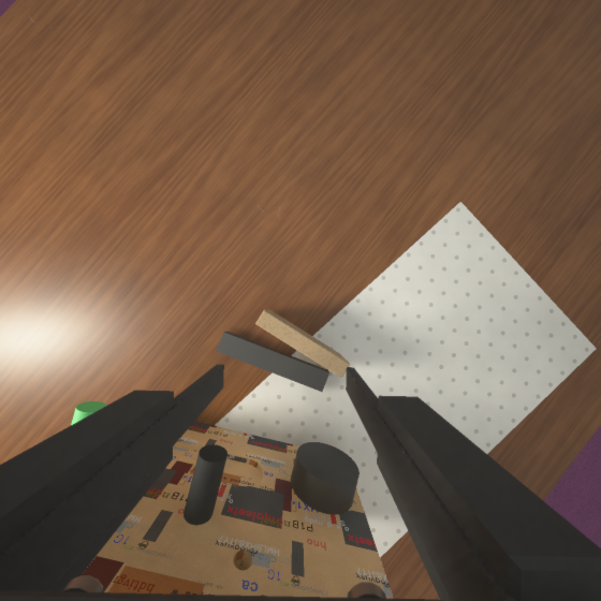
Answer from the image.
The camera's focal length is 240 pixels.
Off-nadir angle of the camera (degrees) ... 2
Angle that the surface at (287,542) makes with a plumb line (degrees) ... 0
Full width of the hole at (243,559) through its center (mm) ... 10
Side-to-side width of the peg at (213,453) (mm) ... 17
